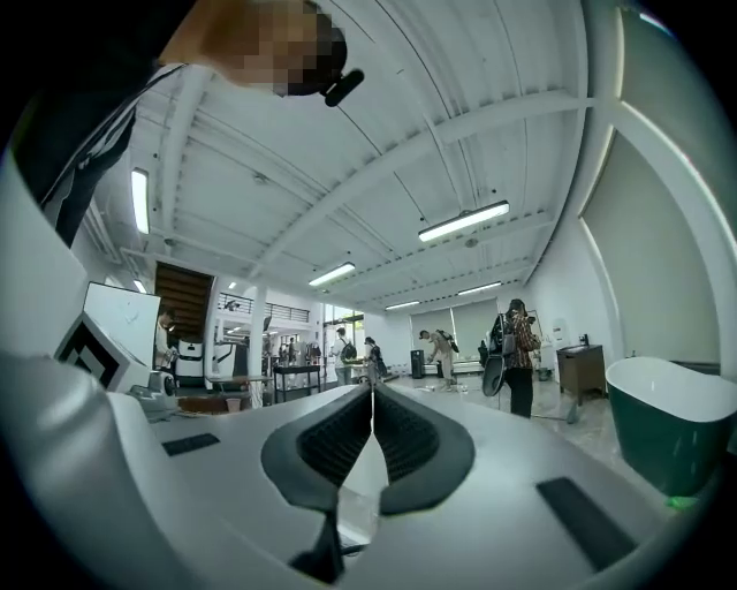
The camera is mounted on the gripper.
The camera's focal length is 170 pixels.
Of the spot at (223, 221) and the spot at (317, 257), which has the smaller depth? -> The spot at (223, 221)
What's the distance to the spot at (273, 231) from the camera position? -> Around 2.39 m
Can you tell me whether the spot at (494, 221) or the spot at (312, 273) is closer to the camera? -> The spot at (494, 221)
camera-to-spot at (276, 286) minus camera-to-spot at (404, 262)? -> Around 0.52 m
